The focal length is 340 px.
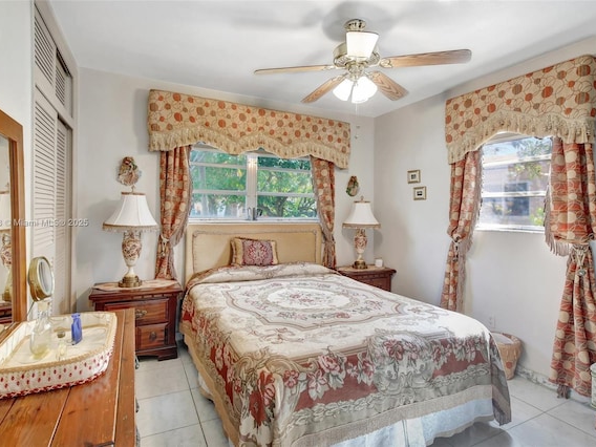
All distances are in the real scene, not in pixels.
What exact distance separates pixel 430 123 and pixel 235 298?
2.80 metres

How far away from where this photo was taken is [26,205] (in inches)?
64.0

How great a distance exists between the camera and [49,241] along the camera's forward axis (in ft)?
7.17

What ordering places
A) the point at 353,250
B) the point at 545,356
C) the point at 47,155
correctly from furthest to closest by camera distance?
the point at 353,250
the point at 545,356
the point at 47,155

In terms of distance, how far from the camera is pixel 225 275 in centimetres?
315

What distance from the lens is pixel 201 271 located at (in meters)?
3.40

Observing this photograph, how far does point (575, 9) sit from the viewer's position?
2.15 metres

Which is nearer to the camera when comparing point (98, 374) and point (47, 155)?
point (98, 374)

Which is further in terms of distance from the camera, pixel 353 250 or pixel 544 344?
pixel 353 250

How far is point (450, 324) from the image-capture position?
6.63 feet

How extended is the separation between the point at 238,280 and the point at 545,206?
8.68ft

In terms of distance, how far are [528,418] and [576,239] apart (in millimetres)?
1272

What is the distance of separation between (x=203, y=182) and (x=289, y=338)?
2.32 metres

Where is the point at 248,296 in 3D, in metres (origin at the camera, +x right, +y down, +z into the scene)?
(-0.39, 0.57, 2.62)

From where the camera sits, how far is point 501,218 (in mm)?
3125

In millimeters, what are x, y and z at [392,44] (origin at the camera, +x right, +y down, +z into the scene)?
(718, -1358, 2576)

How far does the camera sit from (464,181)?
3.28 m

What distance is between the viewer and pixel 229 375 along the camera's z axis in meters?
1.75

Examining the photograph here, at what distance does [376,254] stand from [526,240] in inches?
73.7

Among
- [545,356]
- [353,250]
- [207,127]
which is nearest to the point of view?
[545,356]

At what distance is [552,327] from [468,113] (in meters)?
1.97

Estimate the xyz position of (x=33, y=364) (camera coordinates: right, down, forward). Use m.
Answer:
(-0.86, 0.46, 1.08)

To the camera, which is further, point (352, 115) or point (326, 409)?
point (352, 115)
